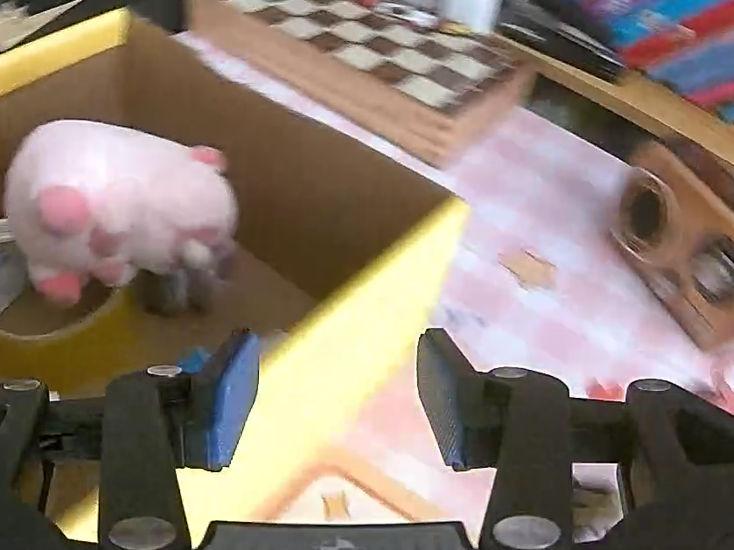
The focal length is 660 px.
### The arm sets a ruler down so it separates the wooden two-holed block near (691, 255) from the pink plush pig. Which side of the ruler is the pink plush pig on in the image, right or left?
Left.

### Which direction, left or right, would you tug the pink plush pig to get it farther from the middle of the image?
Left.

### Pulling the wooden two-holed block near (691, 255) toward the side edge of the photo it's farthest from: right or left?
Left.

